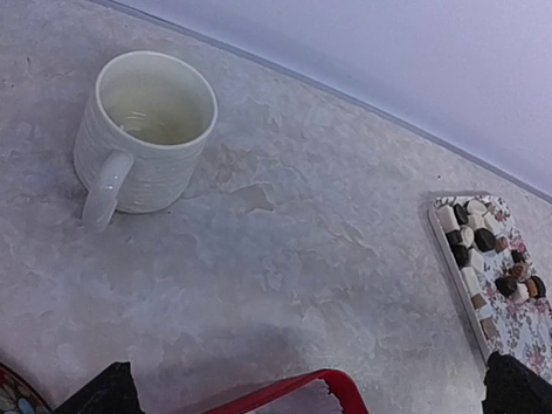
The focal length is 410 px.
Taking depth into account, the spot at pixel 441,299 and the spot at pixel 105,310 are 0.35 m apart.
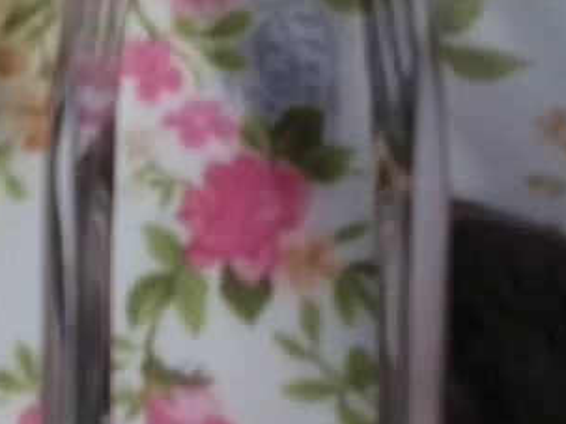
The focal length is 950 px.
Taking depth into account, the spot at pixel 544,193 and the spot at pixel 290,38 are 0.04 m apart.
